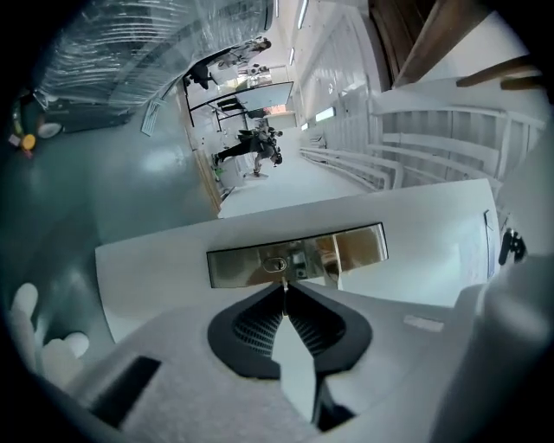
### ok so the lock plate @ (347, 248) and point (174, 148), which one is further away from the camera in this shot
Point (174, 148) is the more distant one.

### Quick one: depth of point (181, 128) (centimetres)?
It's roughly 120.7cm from the lens.

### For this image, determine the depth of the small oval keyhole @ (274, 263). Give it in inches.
I'd say 7.6in.

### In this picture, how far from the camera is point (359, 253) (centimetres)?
The depth is 18.9cm.

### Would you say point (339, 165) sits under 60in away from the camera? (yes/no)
no

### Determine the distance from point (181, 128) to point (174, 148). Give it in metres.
About 0.371m apart.

